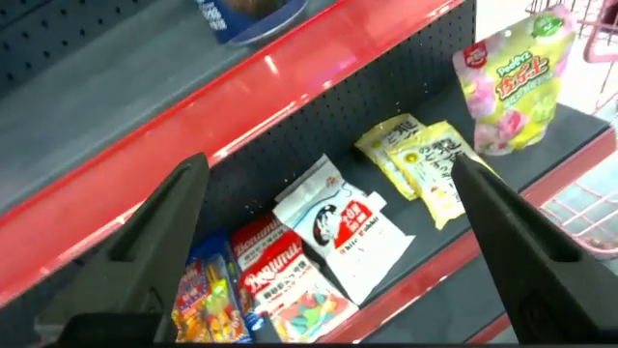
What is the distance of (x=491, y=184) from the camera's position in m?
0.109

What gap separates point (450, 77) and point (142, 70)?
648 millimetres

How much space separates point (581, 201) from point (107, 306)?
119.5cm

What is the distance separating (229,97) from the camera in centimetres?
18.3

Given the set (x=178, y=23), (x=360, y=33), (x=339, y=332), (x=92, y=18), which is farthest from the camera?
(x=339, y=332)

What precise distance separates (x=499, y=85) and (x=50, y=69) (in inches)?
24.11

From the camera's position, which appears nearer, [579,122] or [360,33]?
[360,33]

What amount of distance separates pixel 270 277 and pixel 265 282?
13 millimetres

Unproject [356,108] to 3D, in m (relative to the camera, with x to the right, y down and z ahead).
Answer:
(0.096, -0.145, 0.635)

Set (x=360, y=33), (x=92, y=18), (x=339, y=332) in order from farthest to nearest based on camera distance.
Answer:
(x=339, y=332) > (x=92, y=18) > (x=360, y=33)

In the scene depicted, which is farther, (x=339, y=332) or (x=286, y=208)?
(x=286, y=208)

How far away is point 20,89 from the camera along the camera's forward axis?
15.28 inches

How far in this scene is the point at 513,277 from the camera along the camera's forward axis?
0.302 feet

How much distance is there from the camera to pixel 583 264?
78 millimetres

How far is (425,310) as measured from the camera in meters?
0.814

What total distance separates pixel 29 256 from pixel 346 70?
0.701 feet

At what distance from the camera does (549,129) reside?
0.552 m

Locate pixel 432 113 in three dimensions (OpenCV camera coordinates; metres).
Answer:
(0.255, -0.140, 0.658)

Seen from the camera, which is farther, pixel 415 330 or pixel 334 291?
pixel 415 330

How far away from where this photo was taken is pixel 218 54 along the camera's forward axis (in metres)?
0.194

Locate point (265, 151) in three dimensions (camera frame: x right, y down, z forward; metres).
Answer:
(-0.082, -0.056, 0.600)

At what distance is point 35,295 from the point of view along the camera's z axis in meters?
0.608

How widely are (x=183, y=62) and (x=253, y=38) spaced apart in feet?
0.192
